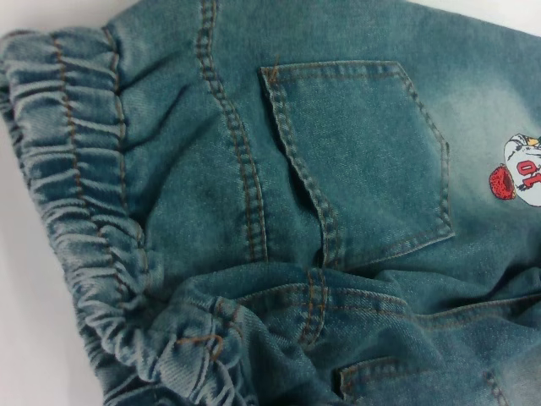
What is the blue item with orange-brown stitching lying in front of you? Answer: A pair of denim jeans
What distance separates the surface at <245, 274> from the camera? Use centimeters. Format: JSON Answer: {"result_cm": 23}
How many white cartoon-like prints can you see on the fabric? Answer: One
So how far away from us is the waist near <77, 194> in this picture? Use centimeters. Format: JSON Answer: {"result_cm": 20}
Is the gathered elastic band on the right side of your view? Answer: No, it's on the left side
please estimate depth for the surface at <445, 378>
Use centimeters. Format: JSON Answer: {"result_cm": 29}
